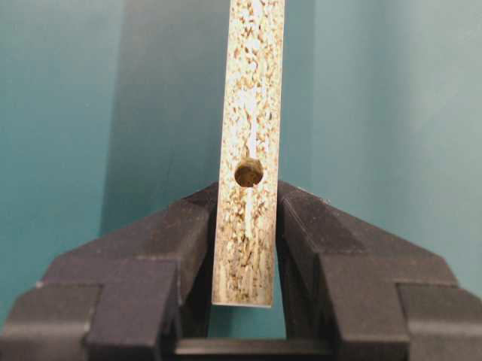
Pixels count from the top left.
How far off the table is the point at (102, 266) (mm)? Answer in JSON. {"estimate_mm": 95}
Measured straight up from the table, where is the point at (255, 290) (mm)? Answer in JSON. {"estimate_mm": 45}
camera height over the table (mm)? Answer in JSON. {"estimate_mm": 169}
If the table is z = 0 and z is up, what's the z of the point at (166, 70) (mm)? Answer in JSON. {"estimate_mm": 0}
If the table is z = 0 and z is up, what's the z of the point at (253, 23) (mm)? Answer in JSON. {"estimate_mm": 44}
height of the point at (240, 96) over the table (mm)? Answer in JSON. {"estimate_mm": 44}
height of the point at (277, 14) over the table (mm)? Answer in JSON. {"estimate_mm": 44}
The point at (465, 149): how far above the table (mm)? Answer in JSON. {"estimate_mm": 0}
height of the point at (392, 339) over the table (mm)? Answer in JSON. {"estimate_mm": 109}
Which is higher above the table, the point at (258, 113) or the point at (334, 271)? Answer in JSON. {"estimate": "point at (334, 271)"}
